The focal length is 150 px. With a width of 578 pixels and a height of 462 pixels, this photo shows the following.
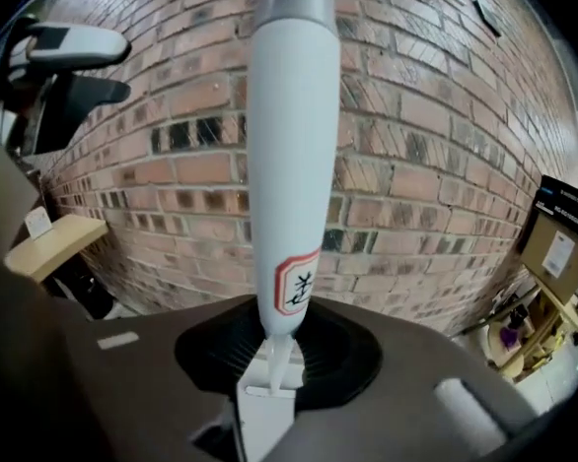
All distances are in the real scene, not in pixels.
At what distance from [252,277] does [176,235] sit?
0.198 meters

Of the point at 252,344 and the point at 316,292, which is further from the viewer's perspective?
the point at 316,292

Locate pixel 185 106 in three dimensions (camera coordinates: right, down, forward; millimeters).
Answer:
(-162, -197, 161)

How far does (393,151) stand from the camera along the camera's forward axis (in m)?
0.183

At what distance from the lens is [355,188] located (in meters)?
0.216

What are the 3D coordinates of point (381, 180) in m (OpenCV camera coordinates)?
(0.145, -0.077, 0.207)

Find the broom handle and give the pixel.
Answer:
(289,169)

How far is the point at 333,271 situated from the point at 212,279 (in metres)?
0.290

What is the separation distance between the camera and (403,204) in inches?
8.71

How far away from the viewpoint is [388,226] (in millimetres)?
243

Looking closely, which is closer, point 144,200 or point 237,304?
point 237,304

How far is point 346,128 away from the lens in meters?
0.176

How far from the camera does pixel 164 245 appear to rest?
305 millimetres

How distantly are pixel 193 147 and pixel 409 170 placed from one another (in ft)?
1.155

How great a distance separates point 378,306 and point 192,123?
0.578 metres

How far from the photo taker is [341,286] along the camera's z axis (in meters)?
0.319

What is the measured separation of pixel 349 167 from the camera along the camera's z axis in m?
0.202

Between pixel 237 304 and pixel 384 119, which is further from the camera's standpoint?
pixel 384 119
